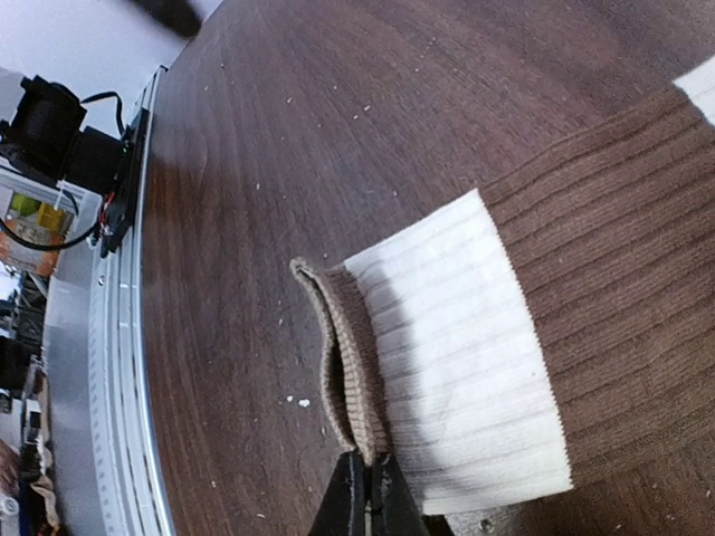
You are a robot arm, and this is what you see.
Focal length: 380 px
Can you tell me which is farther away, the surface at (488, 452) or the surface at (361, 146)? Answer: the surface at (361, 146)
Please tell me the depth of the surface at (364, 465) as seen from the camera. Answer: around 8.5 cm
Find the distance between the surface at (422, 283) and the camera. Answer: around 10.3 cm
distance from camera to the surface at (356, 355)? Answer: around 9.8 cm
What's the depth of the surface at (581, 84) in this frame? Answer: around 8.8 cm
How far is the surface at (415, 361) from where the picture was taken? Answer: around 9.6 cm
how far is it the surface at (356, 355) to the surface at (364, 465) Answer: around 2.9 cm
